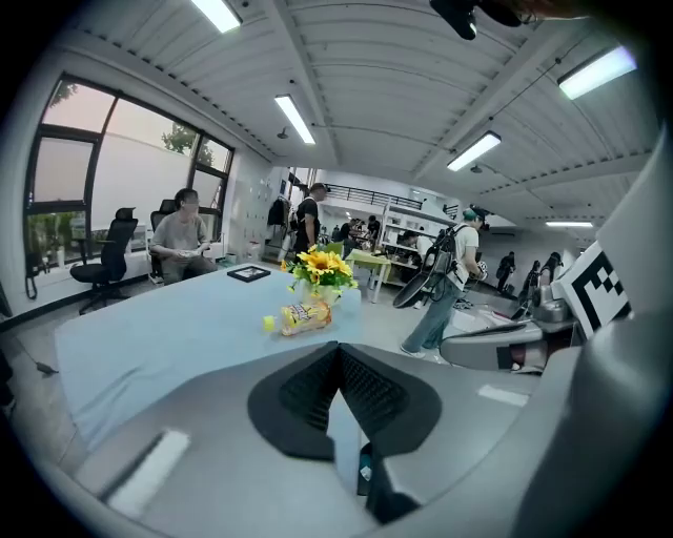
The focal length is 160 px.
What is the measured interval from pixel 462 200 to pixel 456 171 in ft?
3.164

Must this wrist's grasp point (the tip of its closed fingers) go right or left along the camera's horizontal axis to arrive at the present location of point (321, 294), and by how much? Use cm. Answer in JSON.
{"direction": "left", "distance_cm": 4.5}

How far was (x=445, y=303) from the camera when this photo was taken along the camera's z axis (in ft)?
4.091

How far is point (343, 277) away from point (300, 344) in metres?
0.216

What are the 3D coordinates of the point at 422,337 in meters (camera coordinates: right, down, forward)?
(0.862, 0.717, 1.359)

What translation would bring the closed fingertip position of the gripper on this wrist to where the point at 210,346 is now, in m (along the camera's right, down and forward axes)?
(-0.238, 0.098, 0.122)

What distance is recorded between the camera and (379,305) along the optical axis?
250.8 centimetres

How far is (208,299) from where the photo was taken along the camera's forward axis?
0.371 meters

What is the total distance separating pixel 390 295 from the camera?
307.6cm

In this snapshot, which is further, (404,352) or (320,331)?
(404,352)

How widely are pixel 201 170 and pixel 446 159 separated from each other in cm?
472.5

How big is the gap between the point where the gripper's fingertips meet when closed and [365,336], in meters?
1.710

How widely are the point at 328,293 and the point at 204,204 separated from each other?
3.666 meters

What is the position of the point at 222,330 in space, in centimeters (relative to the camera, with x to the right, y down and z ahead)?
(-23.7, 13.9, 28.1)

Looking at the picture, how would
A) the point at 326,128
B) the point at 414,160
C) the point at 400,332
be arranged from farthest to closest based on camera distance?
the point at 414,160, the point at 326,128, the point at 400,332

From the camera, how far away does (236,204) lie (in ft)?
9.810

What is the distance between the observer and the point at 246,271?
626 millimetres

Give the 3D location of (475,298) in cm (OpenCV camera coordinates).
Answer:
(368.5, 88.9, 327.5)

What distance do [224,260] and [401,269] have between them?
404.3 cm

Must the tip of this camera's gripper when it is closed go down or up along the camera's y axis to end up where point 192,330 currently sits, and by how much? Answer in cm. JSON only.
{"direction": "down", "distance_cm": 8.2}

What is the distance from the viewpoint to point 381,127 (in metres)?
2.051

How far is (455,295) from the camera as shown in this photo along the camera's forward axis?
1.201 metres

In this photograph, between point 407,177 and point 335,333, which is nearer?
point 335,333

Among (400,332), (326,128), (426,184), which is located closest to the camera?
(400,332)

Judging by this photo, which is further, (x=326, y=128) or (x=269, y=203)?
(x=269, y=203)

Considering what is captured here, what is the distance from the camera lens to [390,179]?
351.4 centimetres

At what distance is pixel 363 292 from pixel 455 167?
9.077ft
